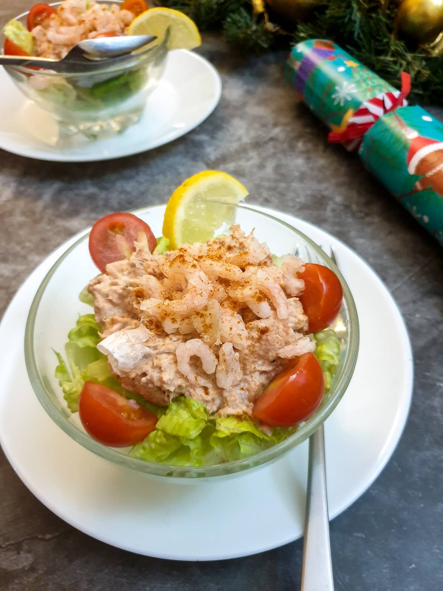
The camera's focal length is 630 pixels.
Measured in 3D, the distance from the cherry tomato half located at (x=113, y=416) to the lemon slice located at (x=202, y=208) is 100 millimetres.
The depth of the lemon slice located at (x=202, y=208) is 265 millimetres.
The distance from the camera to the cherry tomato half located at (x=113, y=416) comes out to 205 millimetres.
